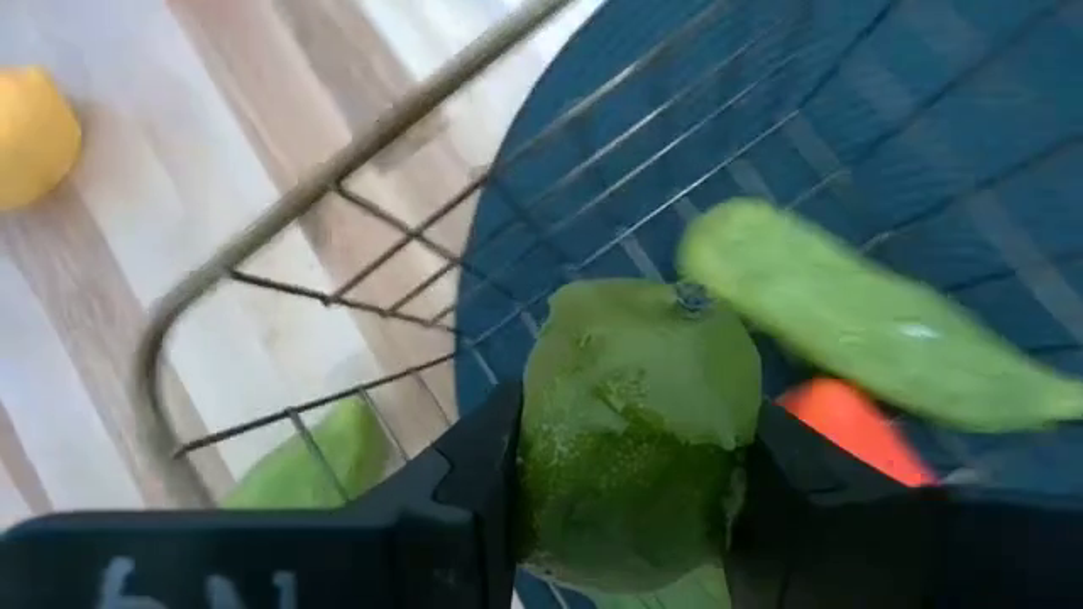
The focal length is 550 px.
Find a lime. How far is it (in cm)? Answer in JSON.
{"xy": [635, 432], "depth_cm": 6.8}
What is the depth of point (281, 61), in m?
0.252
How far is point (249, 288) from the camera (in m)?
0.250
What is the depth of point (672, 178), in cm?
21.6
